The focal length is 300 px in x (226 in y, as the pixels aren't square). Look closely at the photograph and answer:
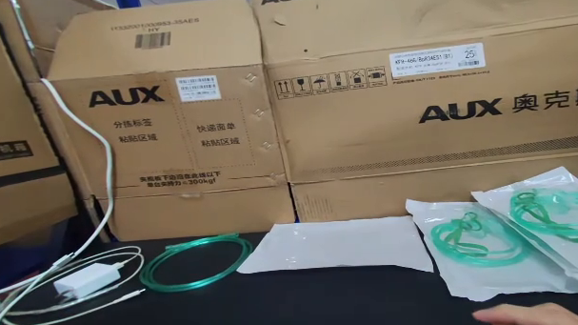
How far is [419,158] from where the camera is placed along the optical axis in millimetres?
458

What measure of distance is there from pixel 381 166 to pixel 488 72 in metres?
0.253

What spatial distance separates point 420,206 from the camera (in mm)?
489

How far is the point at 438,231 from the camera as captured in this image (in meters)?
0.423

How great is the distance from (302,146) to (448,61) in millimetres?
291

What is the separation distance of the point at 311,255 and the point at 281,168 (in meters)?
0.201

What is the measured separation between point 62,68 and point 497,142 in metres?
0.728

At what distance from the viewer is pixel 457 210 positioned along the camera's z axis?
473 mm

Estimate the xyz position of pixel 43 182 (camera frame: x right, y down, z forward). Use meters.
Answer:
(-0.409, 0.045, 0.607)

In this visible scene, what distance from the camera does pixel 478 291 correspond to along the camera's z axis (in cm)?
28.6

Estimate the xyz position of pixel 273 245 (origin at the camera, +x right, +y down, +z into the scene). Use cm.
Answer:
(-2.1, 17.2, 48.4)

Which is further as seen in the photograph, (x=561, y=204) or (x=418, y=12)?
(x=418, y=12)

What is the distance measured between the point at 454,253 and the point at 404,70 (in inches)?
14.12

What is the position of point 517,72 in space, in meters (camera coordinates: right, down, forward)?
(0.348, -0.182, 0.400)

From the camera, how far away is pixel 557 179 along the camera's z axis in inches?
16.63

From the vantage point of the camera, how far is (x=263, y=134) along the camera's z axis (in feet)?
1.723

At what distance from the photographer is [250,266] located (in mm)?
418

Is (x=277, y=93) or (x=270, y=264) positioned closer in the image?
(x=270, y=264)

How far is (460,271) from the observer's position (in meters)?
0.326

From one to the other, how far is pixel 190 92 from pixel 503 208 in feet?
1.831
